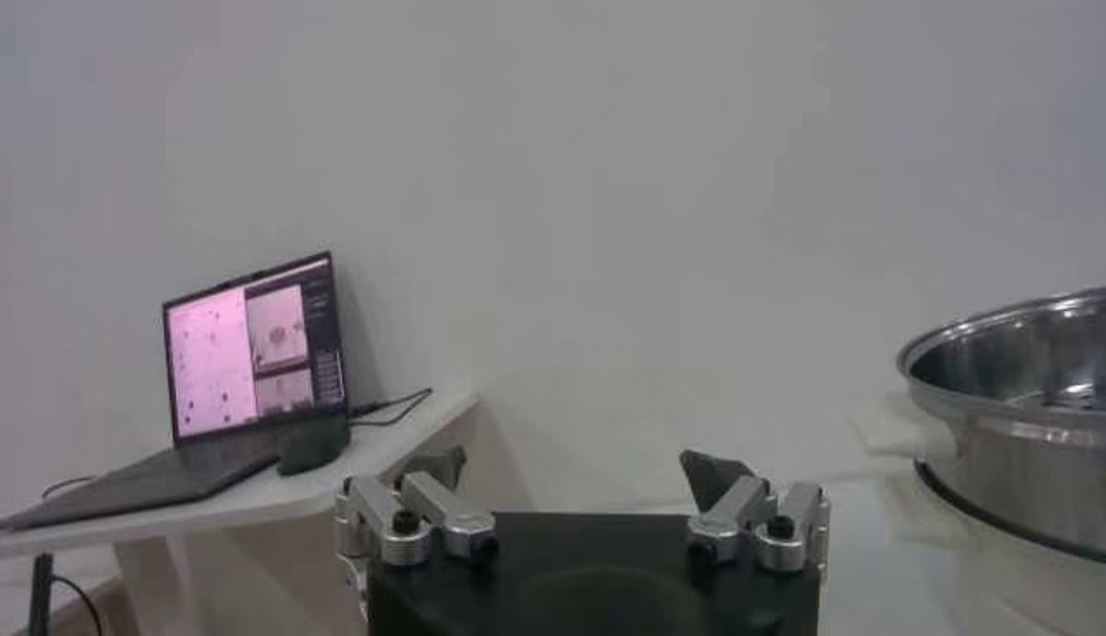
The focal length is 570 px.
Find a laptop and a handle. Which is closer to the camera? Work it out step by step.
Laptop: pixel (251, 330), depth ≈ 90.8 cm
Handle: pixel (901, 431), depth ≈ 35.1 cm
Depths: 35.1 < 90.8
Closer to the camera: handle
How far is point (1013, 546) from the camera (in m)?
0.298
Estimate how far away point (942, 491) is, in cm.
34.9
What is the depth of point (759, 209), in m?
0.704
